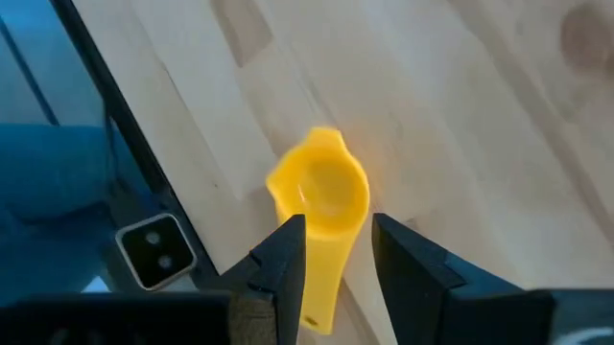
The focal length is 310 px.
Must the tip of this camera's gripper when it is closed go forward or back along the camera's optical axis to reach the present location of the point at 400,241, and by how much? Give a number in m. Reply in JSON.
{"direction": "back", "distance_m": 0.027}

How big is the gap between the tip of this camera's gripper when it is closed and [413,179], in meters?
0.074

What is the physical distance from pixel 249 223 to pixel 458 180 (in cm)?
13.5

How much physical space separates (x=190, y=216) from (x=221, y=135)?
7.0cm

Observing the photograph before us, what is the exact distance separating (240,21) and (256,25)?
0.012 meters

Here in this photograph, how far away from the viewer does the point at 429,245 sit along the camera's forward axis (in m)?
0.080

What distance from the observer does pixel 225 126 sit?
0.211m

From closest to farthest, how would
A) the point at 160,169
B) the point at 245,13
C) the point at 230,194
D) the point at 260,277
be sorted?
the point at 260,277
the point at 245,13
the point at 230,194
the point at 160,169

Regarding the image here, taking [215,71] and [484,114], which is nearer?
[484,114]

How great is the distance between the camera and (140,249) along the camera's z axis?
0.661 feet

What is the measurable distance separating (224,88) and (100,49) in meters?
0.128

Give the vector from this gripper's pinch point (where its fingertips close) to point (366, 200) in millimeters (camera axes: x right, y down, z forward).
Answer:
(17, -4, 53)

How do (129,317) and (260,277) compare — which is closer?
(129,317)

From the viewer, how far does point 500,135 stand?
0.147 metres

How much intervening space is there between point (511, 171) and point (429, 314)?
4.40 inches

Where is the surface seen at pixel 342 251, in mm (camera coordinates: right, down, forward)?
(16, 44, 174)

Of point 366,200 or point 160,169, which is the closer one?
point 366,200

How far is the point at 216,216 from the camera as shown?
0.228 m

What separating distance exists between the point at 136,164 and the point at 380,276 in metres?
0.219

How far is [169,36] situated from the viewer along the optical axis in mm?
217

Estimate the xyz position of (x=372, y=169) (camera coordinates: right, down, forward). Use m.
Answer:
(0.033, -0.002, 0.175)

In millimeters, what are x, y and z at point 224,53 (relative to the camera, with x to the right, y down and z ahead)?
(-57, -77, 201)

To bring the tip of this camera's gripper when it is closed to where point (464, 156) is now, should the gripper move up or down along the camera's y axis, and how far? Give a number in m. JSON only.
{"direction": "up", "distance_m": 0.027}

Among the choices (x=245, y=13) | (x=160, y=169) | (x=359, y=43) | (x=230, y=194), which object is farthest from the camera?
(x=160, y=169)

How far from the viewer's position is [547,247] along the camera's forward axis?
14.8 centimetres

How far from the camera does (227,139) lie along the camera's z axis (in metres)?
0.212

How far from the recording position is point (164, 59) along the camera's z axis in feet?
0.729
